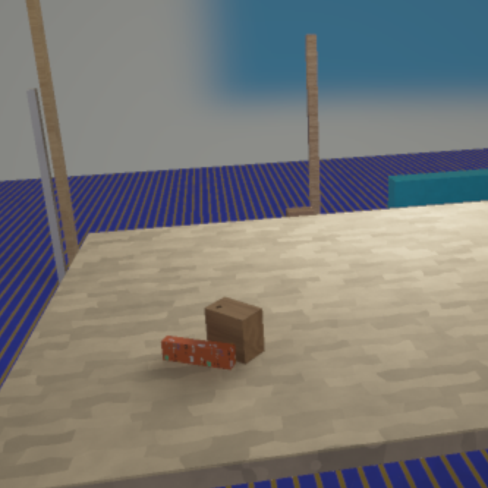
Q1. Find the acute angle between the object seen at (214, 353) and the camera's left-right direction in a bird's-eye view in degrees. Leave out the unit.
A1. 22

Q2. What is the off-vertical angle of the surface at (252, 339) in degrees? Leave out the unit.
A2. 0

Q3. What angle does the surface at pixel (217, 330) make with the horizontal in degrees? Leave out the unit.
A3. 90

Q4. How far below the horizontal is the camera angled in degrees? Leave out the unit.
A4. 20

